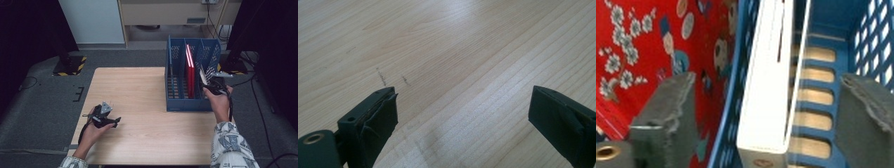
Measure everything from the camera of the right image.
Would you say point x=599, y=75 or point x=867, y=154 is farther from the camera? point x=599, y=75
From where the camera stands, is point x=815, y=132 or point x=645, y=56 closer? point x=645, y=56
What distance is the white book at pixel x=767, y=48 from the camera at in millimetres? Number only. 122
